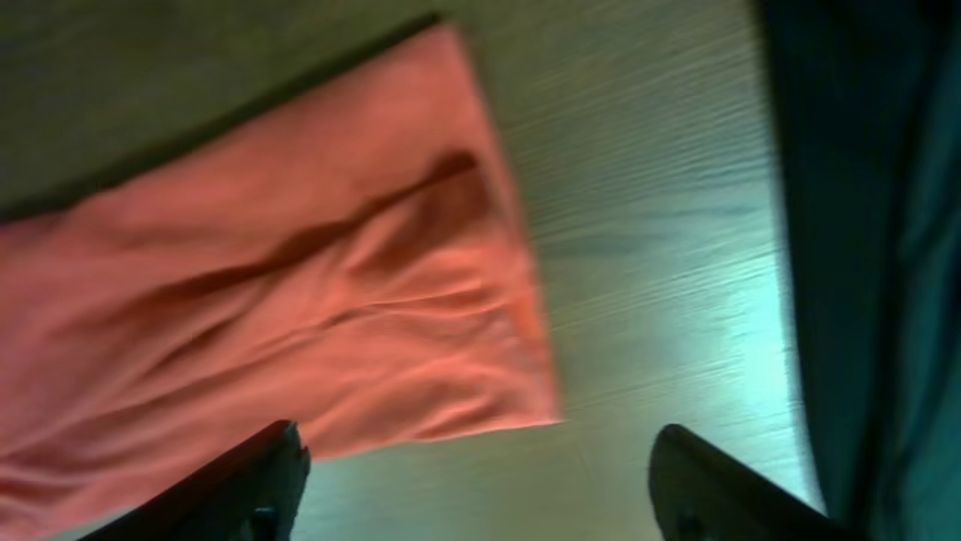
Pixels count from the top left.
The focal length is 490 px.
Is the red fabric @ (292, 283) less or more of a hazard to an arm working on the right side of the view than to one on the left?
Less.
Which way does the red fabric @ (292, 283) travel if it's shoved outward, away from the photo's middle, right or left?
Left.
